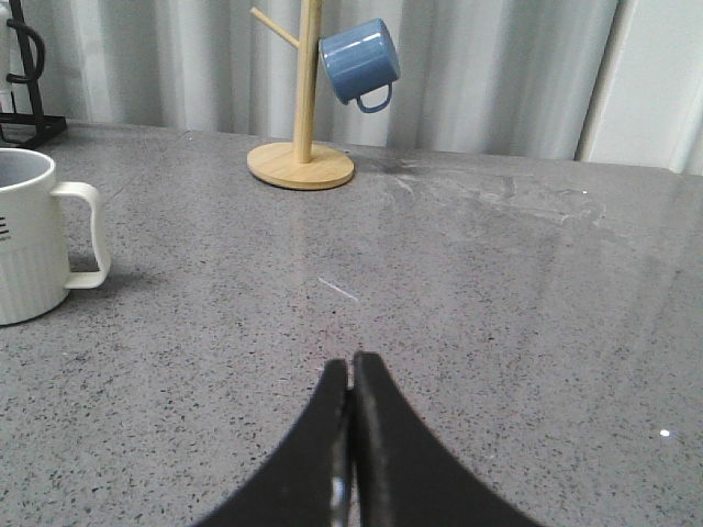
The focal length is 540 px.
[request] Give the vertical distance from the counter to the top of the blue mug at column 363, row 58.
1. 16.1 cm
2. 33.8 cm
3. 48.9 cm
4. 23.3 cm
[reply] 1. 16.1 cm
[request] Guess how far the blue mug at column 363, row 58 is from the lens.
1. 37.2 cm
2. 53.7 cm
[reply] 2. 53.7 cm
